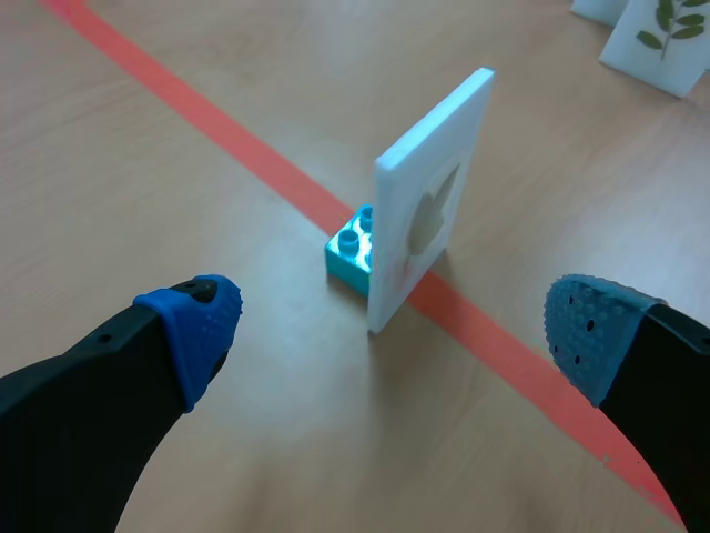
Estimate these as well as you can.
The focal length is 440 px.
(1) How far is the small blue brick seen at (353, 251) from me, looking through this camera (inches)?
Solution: The depth is 7.2 in.
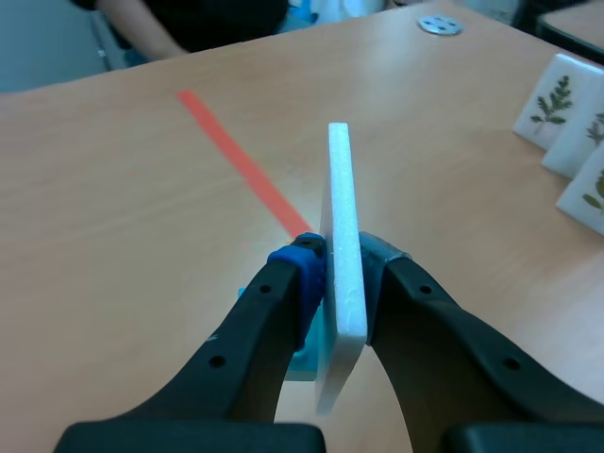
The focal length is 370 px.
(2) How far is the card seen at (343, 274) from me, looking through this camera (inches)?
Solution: The depth is 3.2 in.
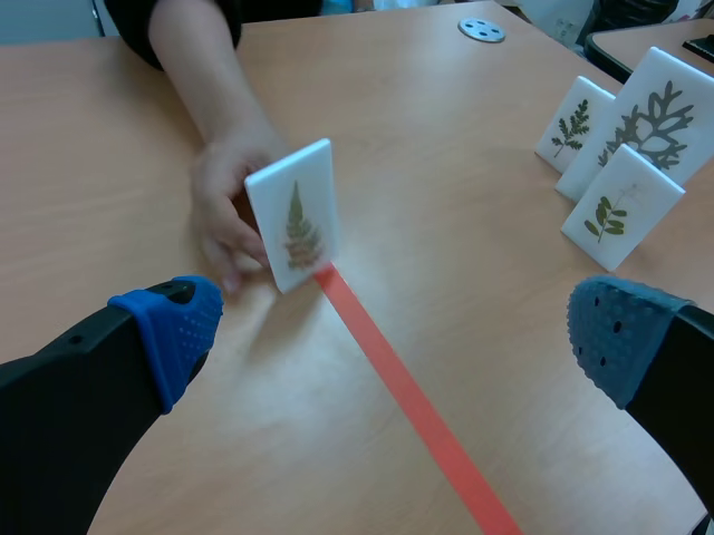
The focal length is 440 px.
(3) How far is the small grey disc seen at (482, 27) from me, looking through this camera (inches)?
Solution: The depth is 26.6 in.
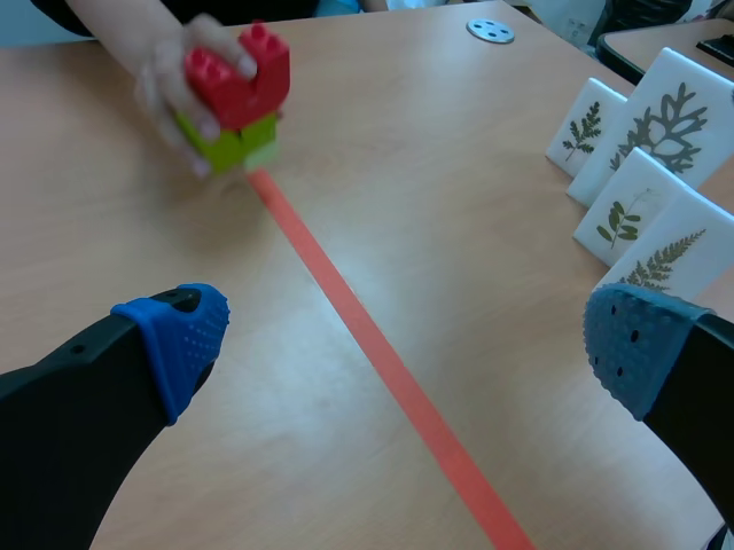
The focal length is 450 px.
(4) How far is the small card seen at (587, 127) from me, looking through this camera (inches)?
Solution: The depth is 17.8 in.
